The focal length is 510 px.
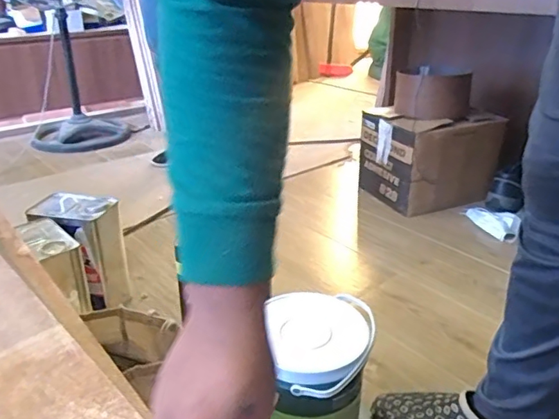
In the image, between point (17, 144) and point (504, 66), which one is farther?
point (17, 144)

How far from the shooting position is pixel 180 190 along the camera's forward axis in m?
0.365

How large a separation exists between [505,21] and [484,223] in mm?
669

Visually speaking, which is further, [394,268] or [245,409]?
[394,268]

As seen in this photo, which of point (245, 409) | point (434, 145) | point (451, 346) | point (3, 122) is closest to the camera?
point (245, 409)

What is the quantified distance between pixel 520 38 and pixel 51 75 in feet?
5.500

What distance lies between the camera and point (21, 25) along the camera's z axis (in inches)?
87.77

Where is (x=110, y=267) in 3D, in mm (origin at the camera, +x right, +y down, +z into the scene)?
(-354, 122, 1070)

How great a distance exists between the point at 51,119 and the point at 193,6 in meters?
2.010

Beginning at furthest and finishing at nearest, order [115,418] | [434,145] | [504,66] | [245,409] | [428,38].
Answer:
[428,38] > [504,66] > [434,145] > [115,418] > [245,409]

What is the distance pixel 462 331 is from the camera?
3.429ft

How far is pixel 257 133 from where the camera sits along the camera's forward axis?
35.1 centimetres

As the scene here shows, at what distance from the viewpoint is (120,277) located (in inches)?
44.40

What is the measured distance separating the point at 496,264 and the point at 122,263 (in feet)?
2.946

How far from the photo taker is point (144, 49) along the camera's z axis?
2018 mm

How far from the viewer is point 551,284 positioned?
633mm

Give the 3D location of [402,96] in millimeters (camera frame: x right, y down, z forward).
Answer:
(381, -351, 1583)

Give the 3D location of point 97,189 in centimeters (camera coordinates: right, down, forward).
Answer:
(-64.1, -7.1, 180.4)

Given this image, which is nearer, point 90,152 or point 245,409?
point 245,409

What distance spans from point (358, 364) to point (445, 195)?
0.976m

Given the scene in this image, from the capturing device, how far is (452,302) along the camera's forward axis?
1.142 meters

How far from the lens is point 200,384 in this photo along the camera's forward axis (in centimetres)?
33.7

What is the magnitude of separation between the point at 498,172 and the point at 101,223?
1135 millimetres
